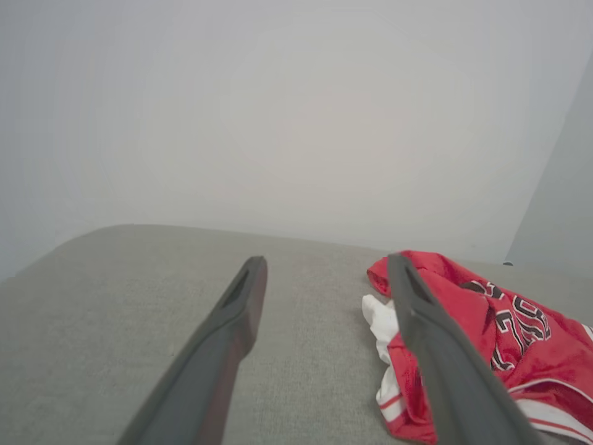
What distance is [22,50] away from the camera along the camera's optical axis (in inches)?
22.70

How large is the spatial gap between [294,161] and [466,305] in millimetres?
456

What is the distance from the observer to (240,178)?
66.9 cm

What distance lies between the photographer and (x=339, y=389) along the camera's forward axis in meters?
0.259

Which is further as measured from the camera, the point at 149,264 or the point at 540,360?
the point at 149,264

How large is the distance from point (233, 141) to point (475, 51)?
1.680ft

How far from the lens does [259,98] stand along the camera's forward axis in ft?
1.959

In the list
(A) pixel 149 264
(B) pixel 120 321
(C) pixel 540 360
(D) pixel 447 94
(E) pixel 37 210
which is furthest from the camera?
(E) pixel 37 210

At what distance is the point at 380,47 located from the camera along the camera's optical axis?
0.550 metres

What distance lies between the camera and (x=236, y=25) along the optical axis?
54.6cm

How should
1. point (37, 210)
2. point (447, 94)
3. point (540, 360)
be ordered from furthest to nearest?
1. point (37, 210)
2. point (447, 94)
3. point (540, 360)

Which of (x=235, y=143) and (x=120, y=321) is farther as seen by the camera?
(x=235, y=143)

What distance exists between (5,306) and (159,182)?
37.4cm

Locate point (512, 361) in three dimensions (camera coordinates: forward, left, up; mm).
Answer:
(262, -199, -130)

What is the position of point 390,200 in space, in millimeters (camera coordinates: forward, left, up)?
(679, -214, 50)

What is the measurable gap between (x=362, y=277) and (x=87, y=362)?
11.81 inches

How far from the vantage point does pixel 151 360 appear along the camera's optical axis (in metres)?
0.284

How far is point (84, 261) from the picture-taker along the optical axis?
430 mm

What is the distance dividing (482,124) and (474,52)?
0.145 metres

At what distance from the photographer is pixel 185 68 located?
1.902ft

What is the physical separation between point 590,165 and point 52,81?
116.1cm

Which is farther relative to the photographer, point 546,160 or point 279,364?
point 546,160

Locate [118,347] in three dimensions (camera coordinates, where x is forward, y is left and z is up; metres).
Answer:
(0.296, 0.162, -0.114)
